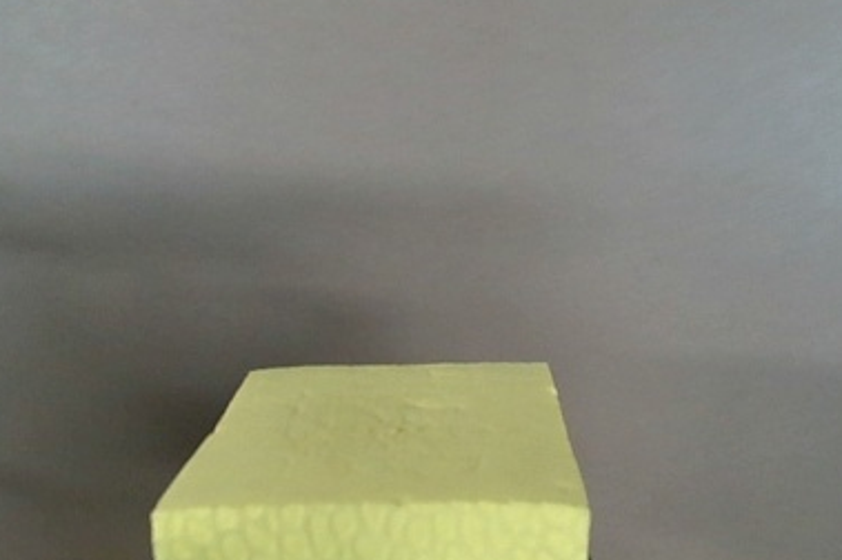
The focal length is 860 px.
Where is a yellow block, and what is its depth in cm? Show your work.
Location: (369, 536)
Edges: (156, 558), (587, 558)
Span in pixels = 587 - 156 = 431 px
Actual span ~ 5.6 cm
Depth = focal length * actual span / span in pixels = 860 * 5.6 / 431 = 11.2 cm
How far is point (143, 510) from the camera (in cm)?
33.6
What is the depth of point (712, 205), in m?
0.305
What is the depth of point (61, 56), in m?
0.329
